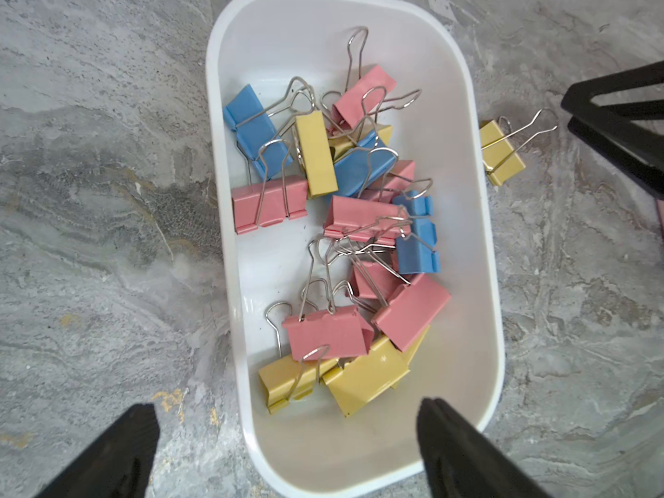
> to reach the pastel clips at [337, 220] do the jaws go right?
yes
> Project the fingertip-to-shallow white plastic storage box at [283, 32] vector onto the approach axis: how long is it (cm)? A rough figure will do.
14 cm
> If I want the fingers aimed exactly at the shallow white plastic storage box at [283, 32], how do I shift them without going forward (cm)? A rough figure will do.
left: 0 cm / up: 10 cm
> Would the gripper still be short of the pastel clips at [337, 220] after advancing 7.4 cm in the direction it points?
yes
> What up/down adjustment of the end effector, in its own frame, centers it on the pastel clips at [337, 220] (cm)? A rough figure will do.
up: 1 cm
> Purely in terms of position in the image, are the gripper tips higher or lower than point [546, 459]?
higher
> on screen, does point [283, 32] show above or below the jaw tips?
above
